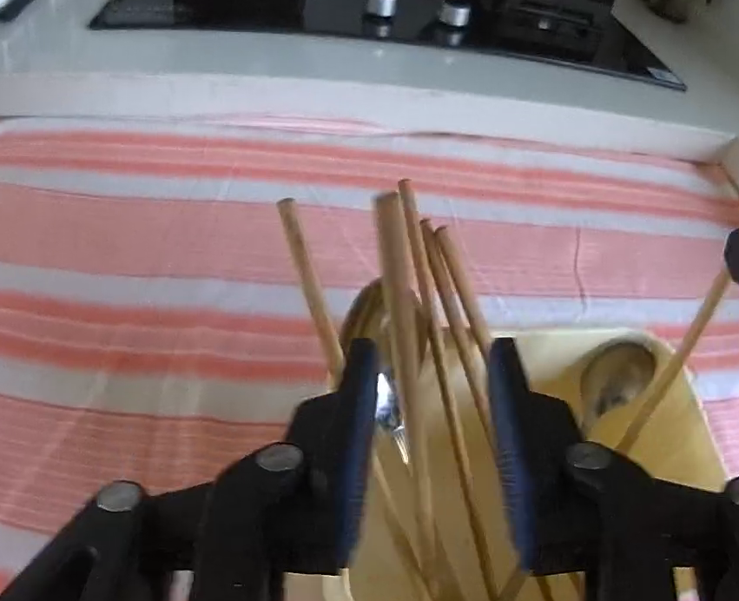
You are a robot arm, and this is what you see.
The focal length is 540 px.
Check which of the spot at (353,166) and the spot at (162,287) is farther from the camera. the spot at (353,166)
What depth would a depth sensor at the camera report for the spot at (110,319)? roughly 33.0 cm
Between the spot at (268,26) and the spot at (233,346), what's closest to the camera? the spot at (233,346)
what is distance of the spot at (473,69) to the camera roughly 51.5 cm
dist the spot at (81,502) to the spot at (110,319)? roughly 12.6 cm
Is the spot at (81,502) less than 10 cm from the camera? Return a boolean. false
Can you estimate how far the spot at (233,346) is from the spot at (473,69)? roughly 37.9 cm
